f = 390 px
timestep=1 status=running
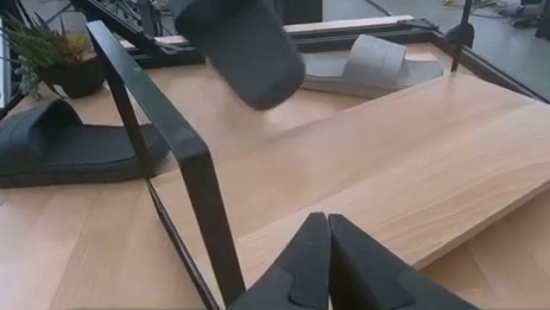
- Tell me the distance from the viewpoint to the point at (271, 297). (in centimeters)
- 6.2 centimeters
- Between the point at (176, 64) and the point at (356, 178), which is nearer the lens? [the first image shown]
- The point at (356, 178)
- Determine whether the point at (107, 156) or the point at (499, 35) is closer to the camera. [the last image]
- The point at (107, 156)
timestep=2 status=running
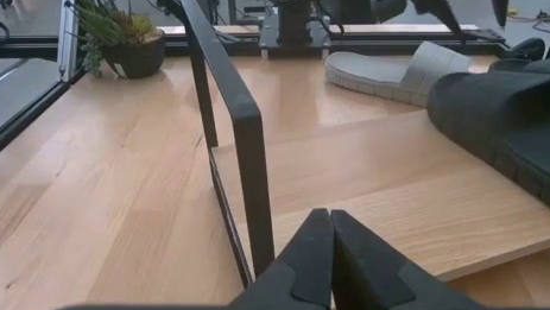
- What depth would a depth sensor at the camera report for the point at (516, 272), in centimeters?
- 28.4 centimeters
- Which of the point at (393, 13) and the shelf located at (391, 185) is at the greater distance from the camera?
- The point at (393, 13)
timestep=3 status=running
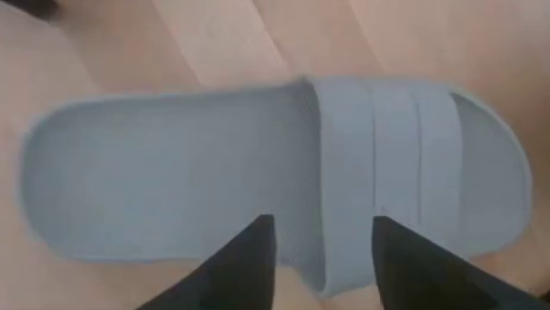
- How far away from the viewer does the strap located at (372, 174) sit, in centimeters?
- 15.5 centimeters
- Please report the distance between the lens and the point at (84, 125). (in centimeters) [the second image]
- 50.5 centimeters
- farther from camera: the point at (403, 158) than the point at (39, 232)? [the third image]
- No
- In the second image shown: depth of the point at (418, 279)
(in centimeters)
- 6.8 centimeters
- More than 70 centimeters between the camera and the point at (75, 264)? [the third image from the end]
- No
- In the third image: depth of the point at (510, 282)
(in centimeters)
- 22.9 centimeters
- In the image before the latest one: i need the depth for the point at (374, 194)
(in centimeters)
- 30.2 centimeters
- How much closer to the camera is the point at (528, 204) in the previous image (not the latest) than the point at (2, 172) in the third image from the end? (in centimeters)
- 12.7 centimeters
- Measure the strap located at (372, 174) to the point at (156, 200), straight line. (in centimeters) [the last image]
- 11.1 centimeters
